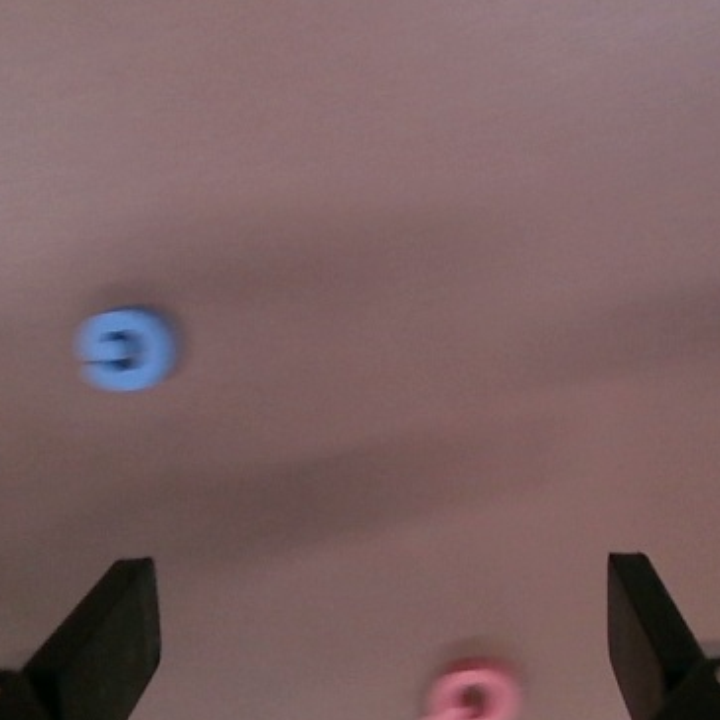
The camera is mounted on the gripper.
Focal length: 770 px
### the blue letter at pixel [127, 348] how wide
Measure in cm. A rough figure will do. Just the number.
4

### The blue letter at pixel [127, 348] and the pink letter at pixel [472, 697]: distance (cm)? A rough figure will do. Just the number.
20

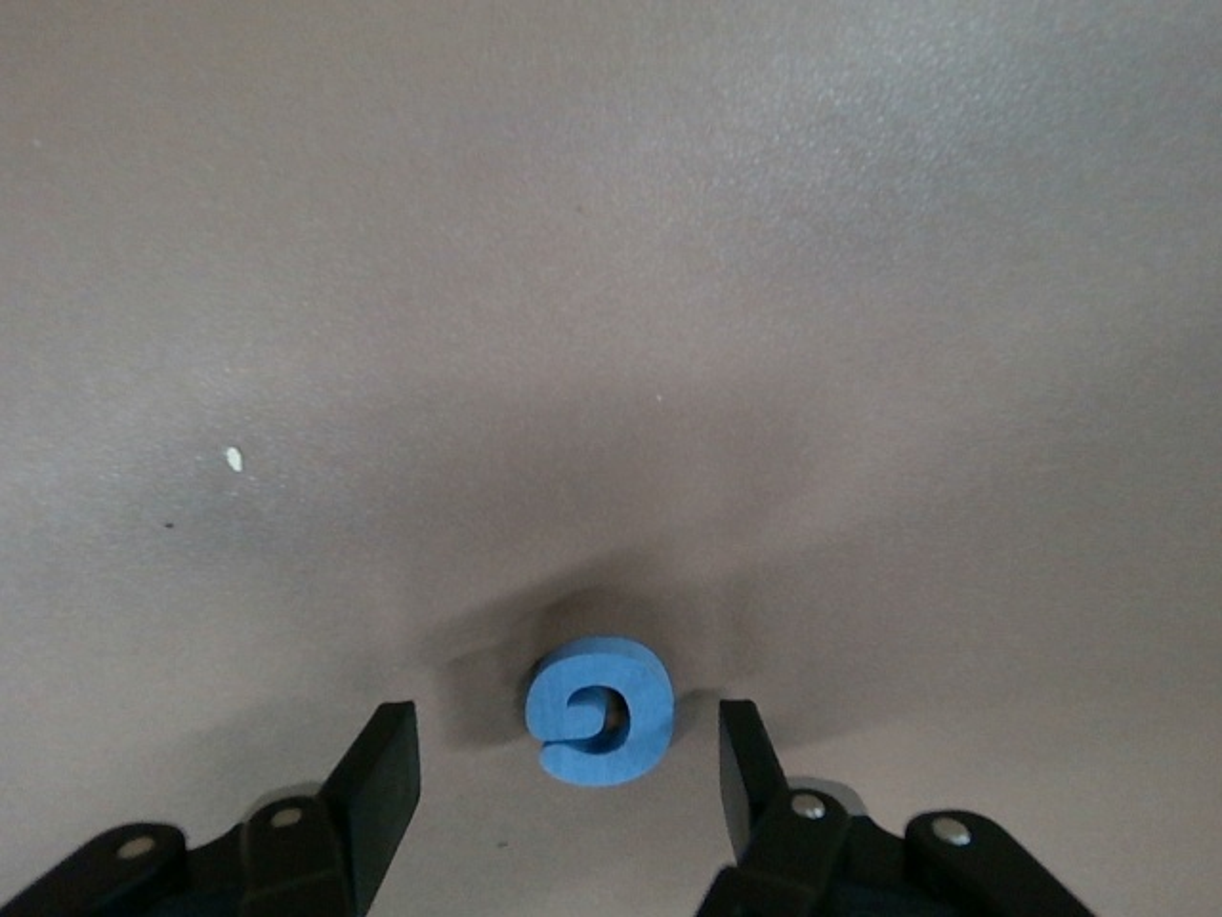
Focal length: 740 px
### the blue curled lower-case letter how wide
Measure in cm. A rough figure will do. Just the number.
3

